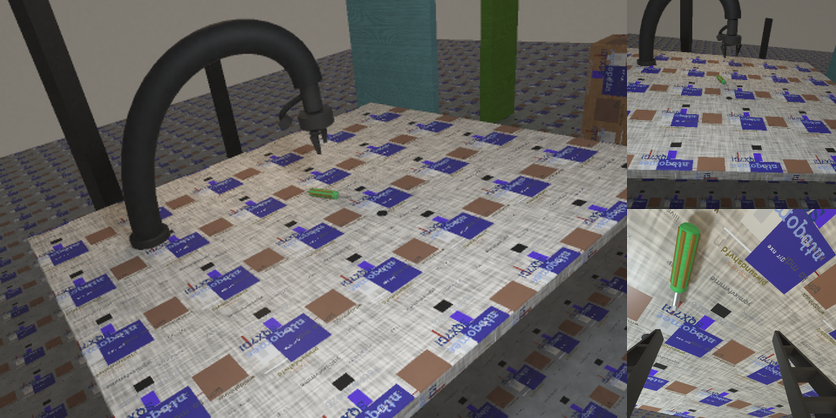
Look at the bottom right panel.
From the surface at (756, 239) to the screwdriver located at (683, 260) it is eight centimetres.
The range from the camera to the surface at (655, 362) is thirty-two centimetres.
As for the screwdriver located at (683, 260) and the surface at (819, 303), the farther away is the surface at (819, 303).
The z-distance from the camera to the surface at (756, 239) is sixteen centimetres.
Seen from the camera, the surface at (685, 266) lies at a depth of sixteen centimetres.
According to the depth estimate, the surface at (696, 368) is thirty-four centimetres from the camera.
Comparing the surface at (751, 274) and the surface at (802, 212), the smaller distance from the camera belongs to the surface at (802, 212).
